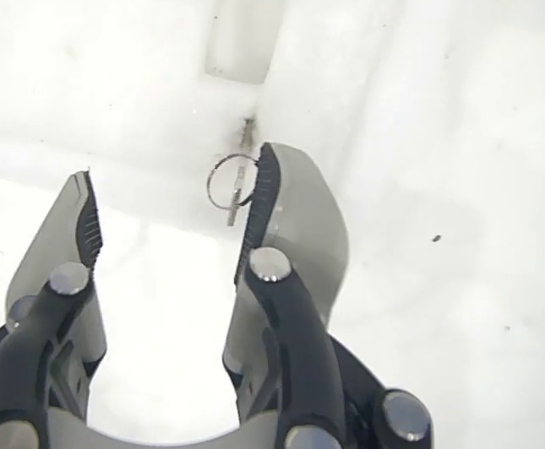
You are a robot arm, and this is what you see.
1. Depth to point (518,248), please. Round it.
Approx. 0.20 m.
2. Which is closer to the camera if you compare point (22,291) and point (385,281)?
Point (22,291).
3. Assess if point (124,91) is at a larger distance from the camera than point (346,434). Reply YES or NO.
YES.
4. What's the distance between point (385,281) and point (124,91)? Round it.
Approx. 0.15 m.
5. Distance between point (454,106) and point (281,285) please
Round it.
Approx. 0.12 m.
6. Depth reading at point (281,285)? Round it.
Approx. 0.09 m.
